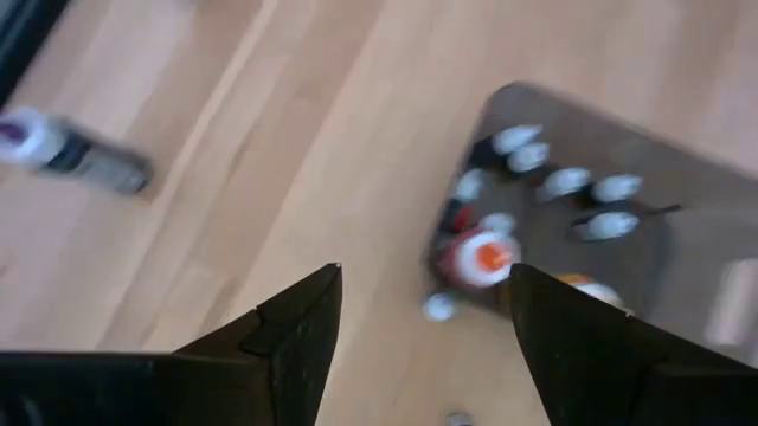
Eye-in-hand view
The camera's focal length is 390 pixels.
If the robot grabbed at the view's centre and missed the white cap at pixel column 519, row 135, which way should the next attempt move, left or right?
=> right
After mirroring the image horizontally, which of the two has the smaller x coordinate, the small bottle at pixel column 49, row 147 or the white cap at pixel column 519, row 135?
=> the white cap
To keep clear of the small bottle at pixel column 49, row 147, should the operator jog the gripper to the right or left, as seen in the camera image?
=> right
